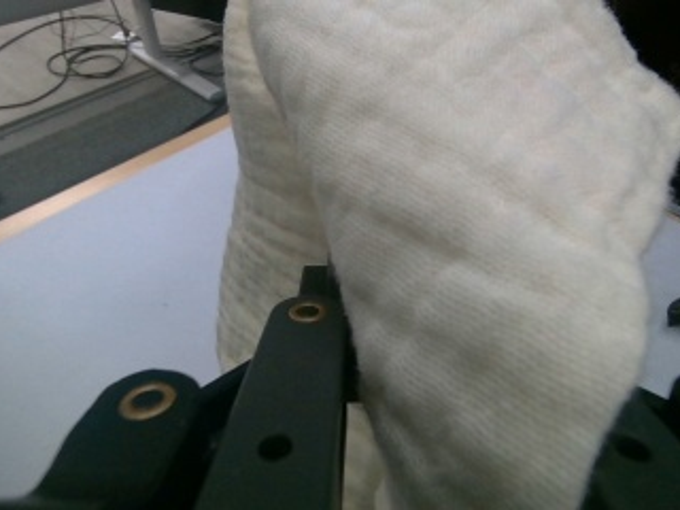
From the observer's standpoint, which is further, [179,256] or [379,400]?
[179,256]

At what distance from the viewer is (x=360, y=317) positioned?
78mm

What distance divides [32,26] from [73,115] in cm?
71.2

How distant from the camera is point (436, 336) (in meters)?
0.065

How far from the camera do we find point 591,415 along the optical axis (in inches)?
2.11

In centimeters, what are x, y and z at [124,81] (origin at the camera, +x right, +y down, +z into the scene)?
(-78.6, -63.3, 171.5)

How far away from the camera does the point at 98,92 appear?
1.653m

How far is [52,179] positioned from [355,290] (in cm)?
152.6

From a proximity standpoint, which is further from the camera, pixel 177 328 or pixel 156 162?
pixel 156 162

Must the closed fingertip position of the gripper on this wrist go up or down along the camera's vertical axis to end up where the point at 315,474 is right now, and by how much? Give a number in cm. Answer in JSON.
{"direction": "down", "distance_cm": 2.2}

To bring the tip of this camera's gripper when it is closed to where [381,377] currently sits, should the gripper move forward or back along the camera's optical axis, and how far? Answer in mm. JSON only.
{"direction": "back", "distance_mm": 39}

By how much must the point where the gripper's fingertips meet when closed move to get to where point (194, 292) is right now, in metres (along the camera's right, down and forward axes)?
(-0.114, 0.023, 0.209)

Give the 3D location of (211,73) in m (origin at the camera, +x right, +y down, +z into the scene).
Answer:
(-0.476, -0.677, 1.737)

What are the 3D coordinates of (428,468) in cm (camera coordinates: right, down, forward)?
(1.3, 3.2, 6.7)

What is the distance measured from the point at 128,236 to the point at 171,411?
31.9 centimetres

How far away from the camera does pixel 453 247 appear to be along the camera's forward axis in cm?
6.5

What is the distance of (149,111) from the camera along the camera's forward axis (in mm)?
1600

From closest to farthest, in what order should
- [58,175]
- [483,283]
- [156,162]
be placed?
1. [483,283]
2. [156,162]
3. [58,175]

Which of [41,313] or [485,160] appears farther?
[41,313]

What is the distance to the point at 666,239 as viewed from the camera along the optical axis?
0.384 metres

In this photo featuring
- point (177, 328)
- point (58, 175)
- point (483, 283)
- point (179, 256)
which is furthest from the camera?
point (58, 175)

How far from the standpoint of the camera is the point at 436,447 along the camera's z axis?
6.5 centimetres

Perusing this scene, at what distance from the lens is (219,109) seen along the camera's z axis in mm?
1639

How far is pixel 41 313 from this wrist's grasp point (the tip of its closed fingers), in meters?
0.283

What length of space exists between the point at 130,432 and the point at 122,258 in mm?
307

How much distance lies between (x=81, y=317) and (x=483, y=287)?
306 mm

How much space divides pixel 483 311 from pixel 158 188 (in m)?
0.372
